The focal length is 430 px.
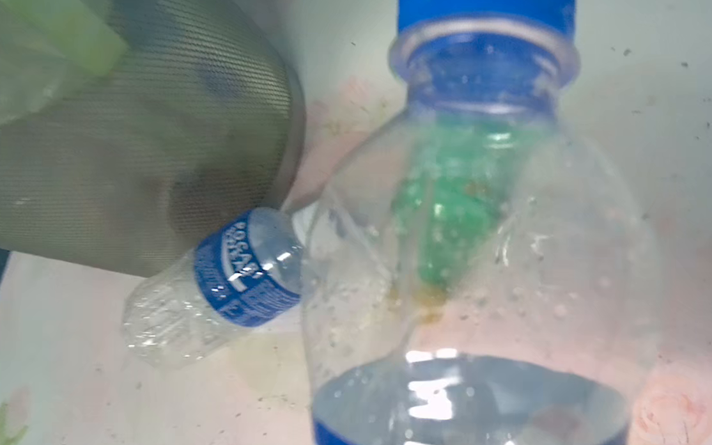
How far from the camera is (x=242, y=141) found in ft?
1.12

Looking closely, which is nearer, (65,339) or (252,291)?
(252,291)

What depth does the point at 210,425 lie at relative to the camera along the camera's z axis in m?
0.34

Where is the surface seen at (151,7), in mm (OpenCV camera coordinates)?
(-102, -103, 282)

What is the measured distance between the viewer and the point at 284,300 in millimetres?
293

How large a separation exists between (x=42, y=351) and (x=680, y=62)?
23.32 inches

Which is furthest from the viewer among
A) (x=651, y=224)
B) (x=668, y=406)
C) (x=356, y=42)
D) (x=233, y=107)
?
(x=356, y=42)

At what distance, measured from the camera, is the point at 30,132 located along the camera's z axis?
265mm

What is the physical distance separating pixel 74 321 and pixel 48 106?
0.971ft

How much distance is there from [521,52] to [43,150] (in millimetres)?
275

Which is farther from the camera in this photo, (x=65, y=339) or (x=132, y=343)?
(x=65, y=339)

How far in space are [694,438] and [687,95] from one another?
0.578ft

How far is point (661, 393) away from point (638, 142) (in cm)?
13.3

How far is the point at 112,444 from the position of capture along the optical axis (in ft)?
1.29

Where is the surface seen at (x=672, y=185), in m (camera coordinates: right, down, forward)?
(0.172, -0.021, 0.209)

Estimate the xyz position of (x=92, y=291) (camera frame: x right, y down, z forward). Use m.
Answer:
(-0.243, 0.067, 0.482)

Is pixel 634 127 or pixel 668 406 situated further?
pixel 634 127

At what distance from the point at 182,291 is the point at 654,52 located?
12.70 inches

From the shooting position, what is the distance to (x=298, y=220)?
11.31 inches

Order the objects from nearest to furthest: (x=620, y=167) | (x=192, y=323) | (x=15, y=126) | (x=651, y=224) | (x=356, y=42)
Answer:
(x=651, y=224)
(x=620, y=167)
(x=15, y=126)
(x=192, y=323)
(x=356, y=42)

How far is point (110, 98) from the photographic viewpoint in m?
0.27

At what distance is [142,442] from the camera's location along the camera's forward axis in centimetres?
37.5

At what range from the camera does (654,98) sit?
23.1cm
